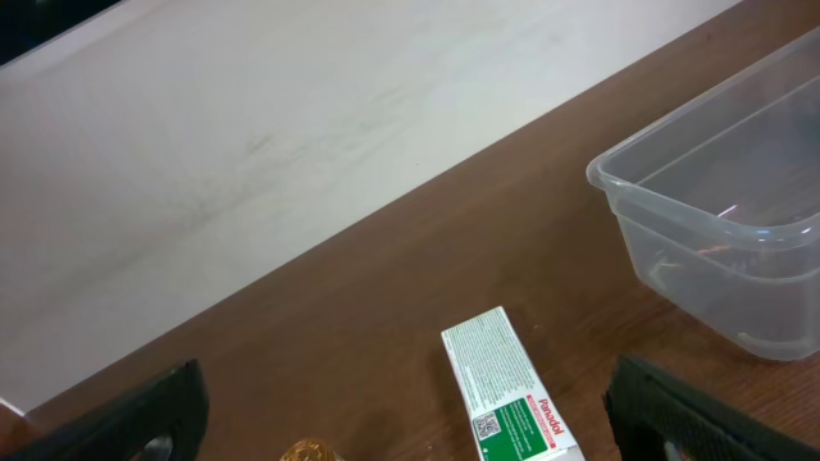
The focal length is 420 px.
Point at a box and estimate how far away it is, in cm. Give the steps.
Pixel: (516, 421)
Edges: (469, 418), (540, 382)
Span in the image = sqrt((540 - 469)^2 + (418 - 382)^2) = 80 px
Real span ≈ 4.8 cm
Distance from the camera = focal length * real span / span in the image = 420 * 4.8 / 80 = 25.2 cm
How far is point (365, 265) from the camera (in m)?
0.522
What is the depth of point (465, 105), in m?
0.613
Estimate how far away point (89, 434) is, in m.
0.062
